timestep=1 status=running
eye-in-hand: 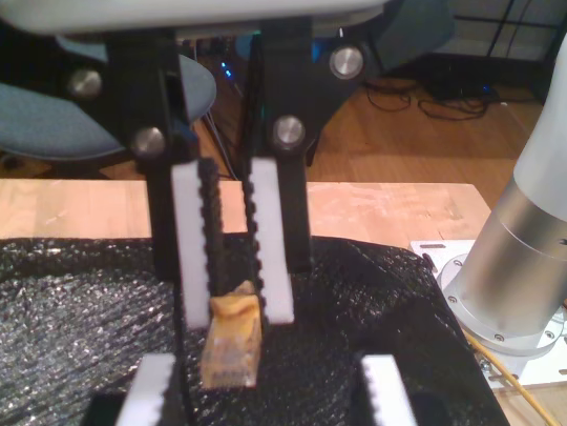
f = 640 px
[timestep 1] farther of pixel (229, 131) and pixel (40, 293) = pixel (229, 131)
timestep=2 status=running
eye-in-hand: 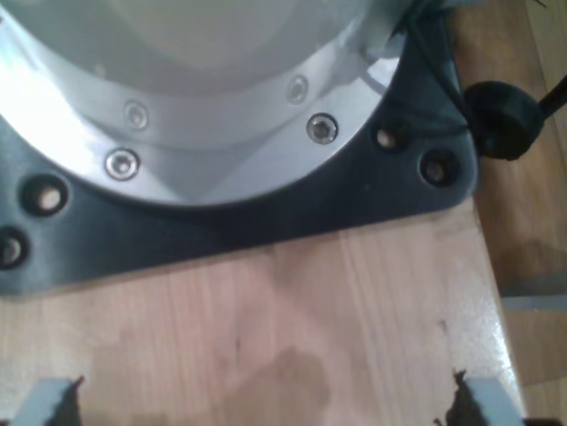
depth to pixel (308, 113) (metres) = 0.123
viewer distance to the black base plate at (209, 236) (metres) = 0.163
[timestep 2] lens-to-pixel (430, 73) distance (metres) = 0.183
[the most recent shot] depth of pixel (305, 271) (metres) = 0.186
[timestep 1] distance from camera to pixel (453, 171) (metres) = 2.249
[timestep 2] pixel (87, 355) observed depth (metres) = 0.176
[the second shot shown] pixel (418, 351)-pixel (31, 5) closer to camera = pixel (31, 5)
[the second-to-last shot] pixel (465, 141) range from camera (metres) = 2.412
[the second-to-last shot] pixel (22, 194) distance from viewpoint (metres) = 0.656
